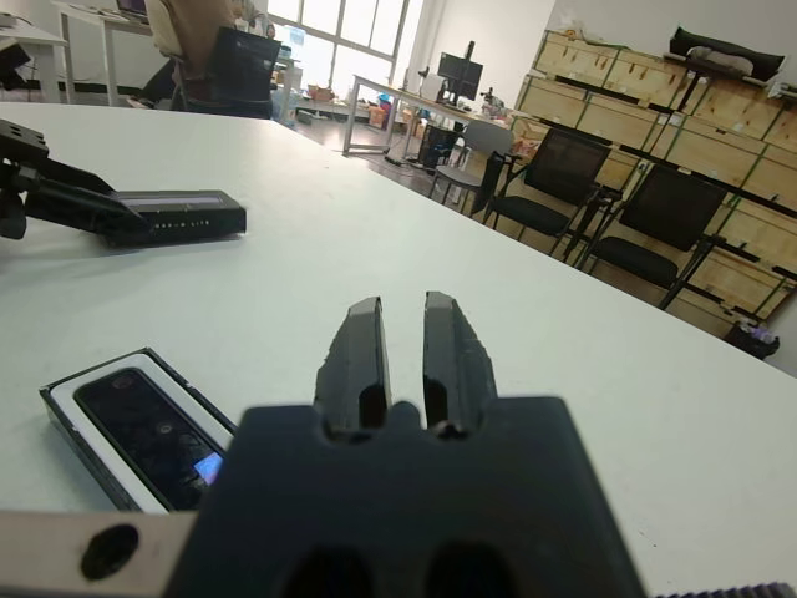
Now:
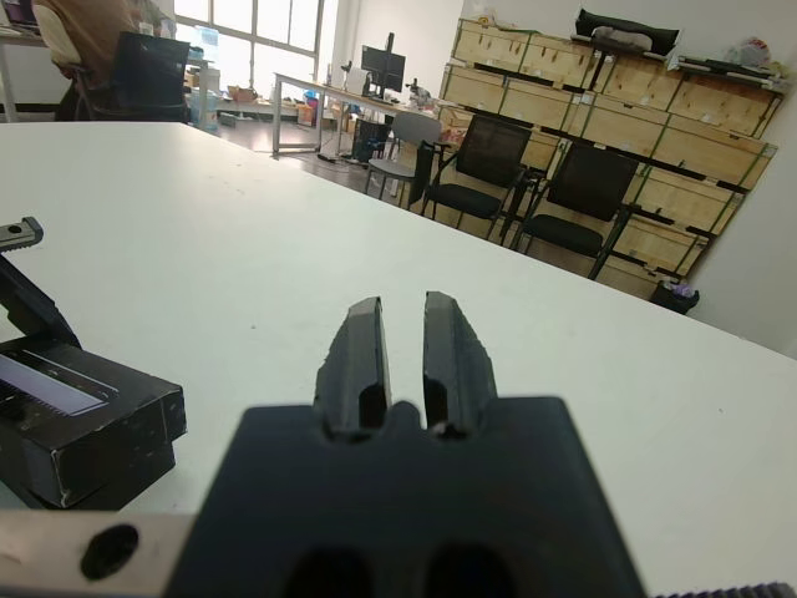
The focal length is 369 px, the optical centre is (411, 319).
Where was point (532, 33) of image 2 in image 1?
[621, 48]
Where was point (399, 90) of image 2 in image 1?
[472, 98]
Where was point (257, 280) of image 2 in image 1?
[354, 295]
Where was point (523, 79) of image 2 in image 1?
[607, 94]
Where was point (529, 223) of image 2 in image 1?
[597, 245]
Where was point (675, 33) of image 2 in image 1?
[780, 59]
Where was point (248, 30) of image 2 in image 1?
[333, 32]
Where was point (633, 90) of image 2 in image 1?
[726, 115]
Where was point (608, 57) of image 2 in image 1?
[702, 79]
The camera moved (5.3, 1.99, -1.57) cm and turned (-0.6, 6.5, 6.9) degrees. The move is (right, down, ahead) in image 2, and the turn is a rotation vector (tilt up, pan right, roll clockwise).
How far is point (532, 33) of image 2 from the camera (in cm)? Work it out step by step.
In image 1: (621, 48)
Lens distortion: small
Without the rotation = (621, 48) rotated by (0.6, -6.5, -6.9) degrees = (538, 36)
Shift in x = 538 - 532 = 6 px, too small to triangulate
Depth by eye: about 276.2 cm
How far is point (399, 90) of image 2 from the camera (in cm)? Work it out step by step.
In image 1: (472, 98)
Lens distortion: small
Without the rotation = (472, 98) rotated by (0.6, -6.5, -6.9) degrees = (403, 91)
Shift in x = 403 - 399 = 4 px, too small to triangulate
Depth by eye: about 382.0 cm
